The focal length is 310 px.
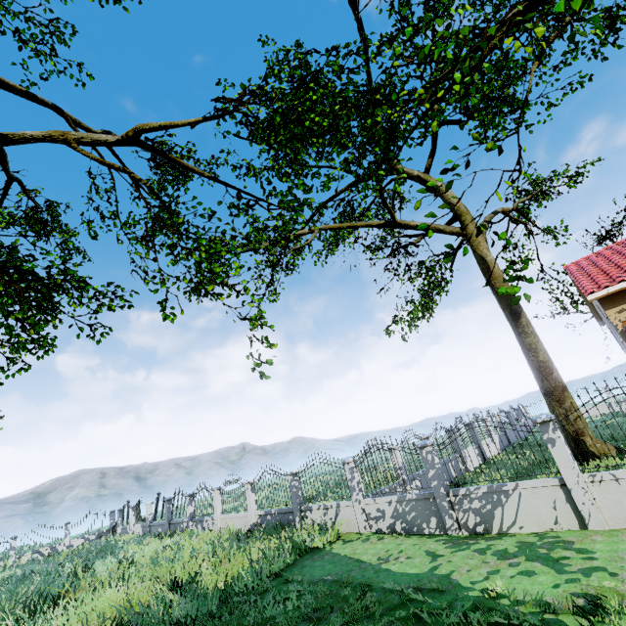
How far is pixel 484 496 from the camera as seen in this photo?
833cm

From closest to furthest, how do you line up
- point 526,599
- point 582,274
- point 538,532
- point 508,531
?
point 526,599
point 538,532
point 508,531
point 582,274

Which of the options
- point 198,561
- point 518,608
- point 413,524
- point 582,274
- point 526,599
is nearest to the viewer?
point 518,608

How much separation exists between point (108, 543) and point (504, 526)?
2556 centimetres

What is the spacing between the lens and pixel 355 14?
17.9 m

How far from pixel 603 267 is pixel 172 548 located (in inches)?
988

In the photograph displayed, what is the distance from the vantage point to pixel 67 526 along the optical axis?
25562 mm

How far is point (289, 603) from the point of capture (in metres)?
6.48

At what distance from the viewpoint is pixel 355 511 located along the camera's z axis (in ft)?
35.6

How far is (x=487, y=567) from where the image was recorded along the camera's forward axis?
6102mm

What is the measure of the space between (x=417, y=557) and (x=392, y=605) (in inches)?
87.2

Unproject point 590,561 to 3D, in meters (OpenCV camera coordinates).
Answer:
(4.80, 4.31, 5.42)

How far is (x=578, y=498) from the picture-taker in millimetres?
6969

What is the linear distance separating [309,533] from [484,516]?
544 cm

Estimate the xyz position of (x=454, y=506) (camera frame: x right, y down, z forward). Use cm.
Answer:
(398, 543, 880)

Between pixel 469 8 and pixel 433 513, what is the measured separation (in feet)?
37.6

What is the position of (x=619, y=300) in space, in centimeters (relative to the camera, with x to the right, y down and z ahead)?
(1414, -56, 1444)

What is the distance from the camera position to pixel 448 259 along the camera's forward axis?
4809 mm

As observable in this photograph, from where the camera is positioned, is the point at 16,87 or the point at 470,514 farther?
the point at 16,87

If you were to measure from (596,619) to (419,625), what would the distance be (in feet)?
7.69

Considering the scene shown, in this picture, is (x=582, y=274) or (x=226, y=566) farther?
(x=582, y=274)

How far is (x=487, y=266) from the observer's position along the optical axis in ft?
53.3
